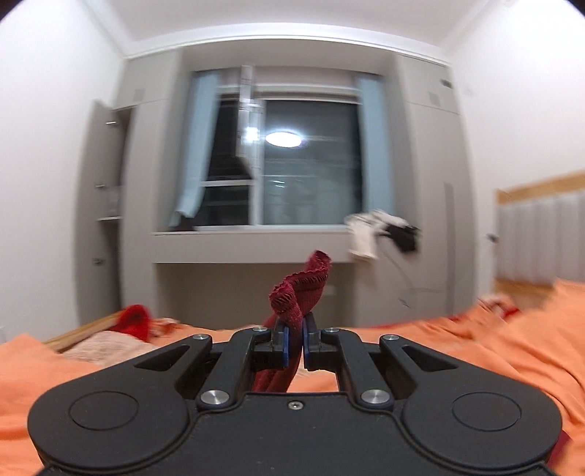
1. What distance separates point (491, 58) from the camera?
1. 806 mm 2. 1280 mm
2
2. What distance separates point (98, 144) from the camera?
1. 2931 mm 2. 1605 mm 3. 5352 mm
2
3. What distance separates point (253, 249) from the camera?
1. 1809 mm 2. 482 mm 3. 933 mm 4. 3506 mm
1
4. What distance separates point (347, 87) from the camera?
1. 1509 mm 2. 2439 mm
2
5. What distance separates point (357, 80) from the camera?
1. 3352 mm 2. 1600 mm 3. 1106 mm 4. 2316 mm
4
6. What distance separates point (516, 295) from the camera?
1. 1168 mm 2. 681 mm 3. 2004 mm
1
